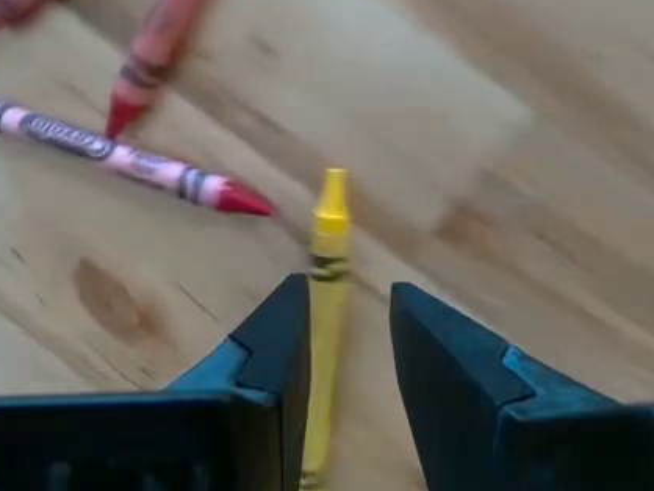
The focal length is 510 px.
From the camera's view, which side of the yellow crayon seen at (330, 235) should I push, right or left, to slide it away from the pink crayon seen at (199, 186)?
left

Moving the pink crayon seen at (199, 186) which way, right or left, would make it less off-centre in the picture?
right

